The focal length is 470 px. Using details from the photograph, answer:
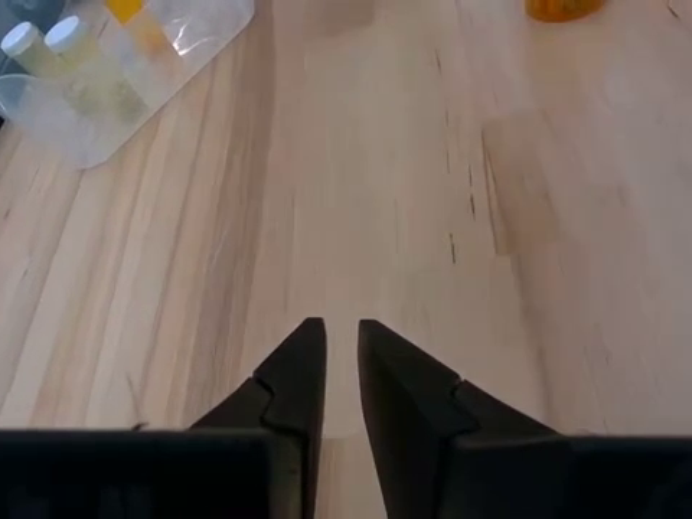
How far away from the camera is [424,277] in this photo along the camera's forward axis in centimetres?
19.7

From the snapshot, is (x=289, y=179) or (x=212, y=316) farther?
(x=289, y=179)

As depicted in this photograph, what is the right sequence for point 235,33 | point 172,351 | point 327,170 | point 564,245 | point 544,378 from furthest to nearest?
1. point 235,33
2. point 327,170
3. point 172,351
4. point 564,245
5. point 544,378

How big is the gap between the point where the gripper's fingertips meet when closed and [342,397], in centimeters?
7.9

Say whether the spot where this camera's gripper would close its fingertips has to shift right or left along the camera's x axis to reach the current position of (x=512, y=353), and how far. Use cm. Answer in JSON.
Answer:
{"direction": "right", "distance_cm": 5.9}

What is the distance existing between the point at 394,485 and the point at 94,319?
218 mm

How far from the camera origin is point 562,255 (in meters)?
0.185

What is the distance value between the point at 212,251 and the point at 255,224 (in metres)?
0.027

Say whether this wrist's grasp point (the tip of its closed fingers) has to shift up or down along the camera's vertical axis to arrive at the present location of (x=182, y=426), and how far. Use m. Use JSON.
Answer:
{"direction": "down", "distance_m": 0.052}

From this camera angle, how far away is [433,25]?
0.274 metres

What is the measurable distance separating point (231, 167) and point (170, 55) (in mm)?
110

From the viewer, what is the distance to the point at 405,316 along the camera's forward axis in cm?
19.1

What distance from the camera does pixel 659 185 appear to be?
18.7cm

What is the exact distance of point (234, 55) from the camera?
1.069 ft

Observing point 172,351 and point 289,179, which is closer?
point 172,351

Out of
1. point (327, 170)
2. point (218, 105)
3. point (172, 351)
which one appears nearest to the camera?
point (172, 351)

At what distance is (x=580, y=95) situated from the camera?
219mm

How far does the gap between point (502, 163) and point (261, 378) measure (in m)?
0.173

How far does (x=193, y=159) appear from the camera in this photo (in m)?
0.282

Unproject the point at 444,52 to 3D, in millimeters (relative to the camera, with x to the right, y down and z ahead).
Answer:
(53, -113, 260)

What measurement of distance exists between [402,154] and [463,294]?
0.267ft

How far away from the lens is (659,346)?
16.0 centimetres

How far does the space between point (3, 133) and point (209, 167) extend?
0.833 ft

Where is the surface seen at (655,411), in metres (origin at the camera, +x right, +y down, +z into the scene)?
(0.095, 0.047, 0.151)

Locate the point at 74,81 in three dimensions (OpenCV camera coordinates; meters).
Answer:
(-0.168, -0.110, 0.273)

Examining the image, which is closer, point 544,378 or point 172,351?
point 544,378

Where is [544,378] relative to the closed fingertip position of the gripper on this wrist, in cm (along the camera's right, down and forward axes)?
(6.7, 2.0, 5.5)
